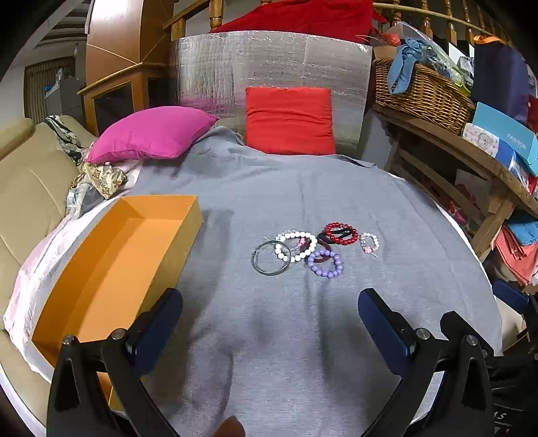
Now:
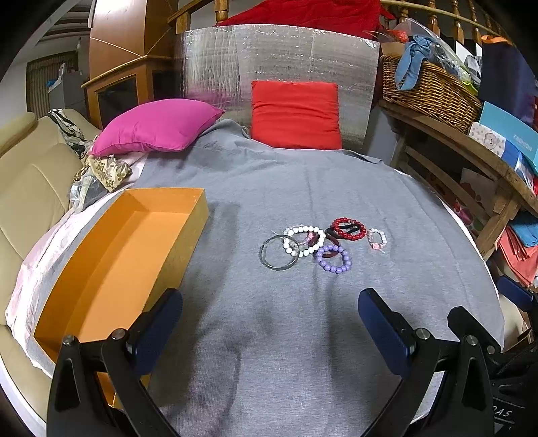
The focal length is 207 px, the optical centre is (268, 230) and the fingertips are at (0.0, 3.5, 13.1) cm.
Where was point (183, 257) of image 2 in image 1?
[176, 263]
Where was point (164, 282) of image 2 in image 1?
[158, 287]
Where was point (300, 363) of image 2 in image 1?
[292, 366]
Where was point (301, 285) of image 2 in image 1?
[292, 290]
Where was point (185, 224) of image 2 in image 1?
[178, 231]
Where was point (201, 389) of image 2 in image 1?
[195, 392]
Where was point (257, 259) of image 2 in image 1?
[249, 265]
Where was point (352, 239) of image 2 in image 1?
[344, 243]
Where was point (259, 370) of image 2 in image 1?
[252, 374]
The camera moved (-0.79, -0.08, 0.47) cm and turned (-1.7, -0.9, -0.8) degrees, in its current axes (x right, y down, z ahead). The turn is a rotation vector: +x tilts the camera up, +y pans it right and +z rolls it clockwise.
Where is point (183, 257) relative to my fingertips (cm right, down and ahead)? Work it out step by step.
In image 1: (176, 263)
Lens distortion: small
Corrected for the turn = (176, 263) rotated by (1.7, 0.9, 0.8) degrees = (180, 255)
Parallax in x = 180 − 183 = -3 px, too small to triangulate
Depth by eye ≈ 28.9 cm
Right of the camera ≈ -12.8 cm
Down from the camera ≈ 4.0 cm
Offset = (right, down, depth) − fingertips = (-12.8, 4.0, 28.9) − (0.0, 3.5, 13.1) = (-12.8, 0.5, 15.8) cm
Between the fingers? no
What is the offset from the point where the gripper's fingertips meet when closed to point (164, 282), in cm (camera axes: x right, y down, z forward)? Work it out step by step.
In image 1: (158, 287)
Lens distortion: too large to triangulate
Depth by eye ≈ 23.4 cm
Right of the camera ≈ -13.3 cm
Down from the camera ≈ 6.6 cm
Offset = (right, down, depth) − fingertips = (-13.3, 6.6, 23.4) − (0.0, 3.5, 13.1) = (-13.3, 3.1, 10.3) cm
Between the fingers? no
